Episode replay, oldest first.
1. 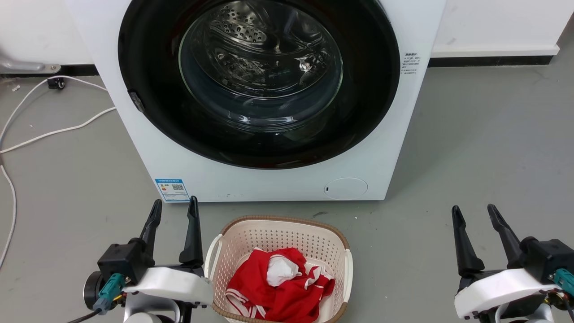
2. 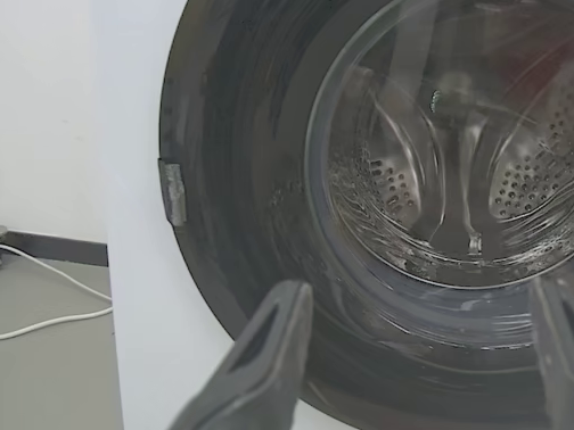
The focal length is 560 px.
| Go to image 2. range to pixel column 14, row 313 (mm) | 1088 |
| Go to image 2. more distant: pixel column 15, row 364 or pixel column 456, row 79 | pixel column 15, row 364 |
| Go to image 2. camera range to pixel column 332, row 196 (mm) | 475 |
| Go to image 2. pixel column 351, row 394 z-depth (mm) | 485 |
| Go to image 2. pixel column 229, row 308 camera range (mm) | 465 |
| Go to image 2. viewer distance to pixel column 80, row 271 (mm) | 1232 |
